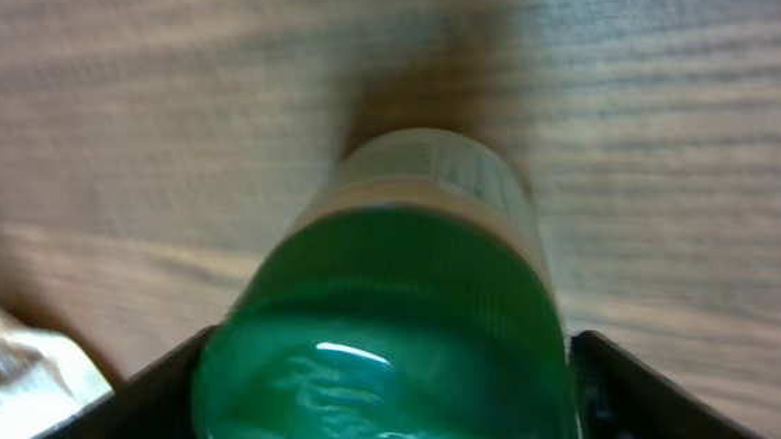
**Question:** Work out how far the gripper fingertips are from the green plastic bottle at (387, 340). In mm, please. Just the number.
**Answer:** 40

